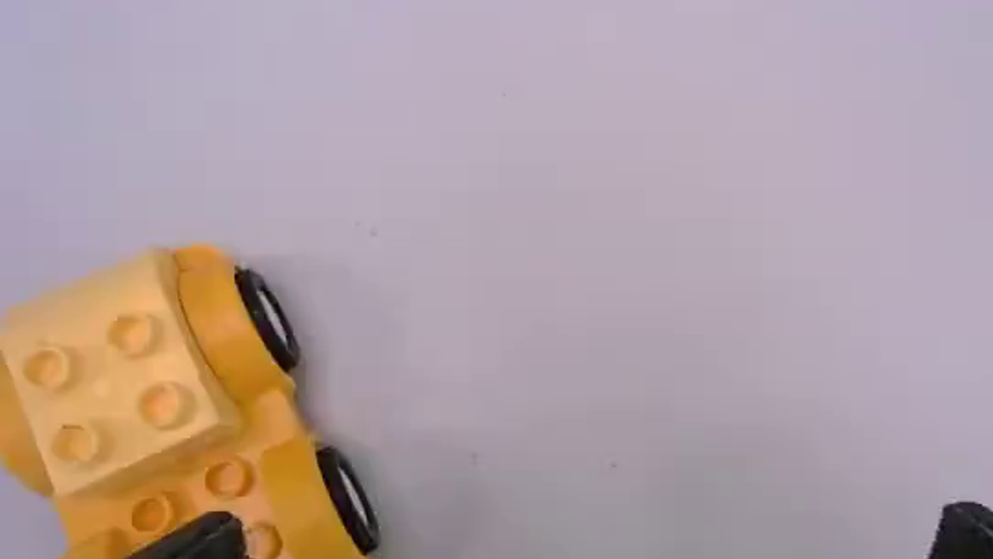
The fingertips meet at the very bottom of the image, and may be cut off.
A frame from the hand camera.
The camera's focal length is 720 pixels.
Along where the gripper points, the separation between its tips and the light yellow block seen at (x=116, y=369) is 5.2 centimeters.
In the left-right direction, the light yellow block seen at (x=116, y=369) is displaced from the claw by 9.7 centimeters to the left.
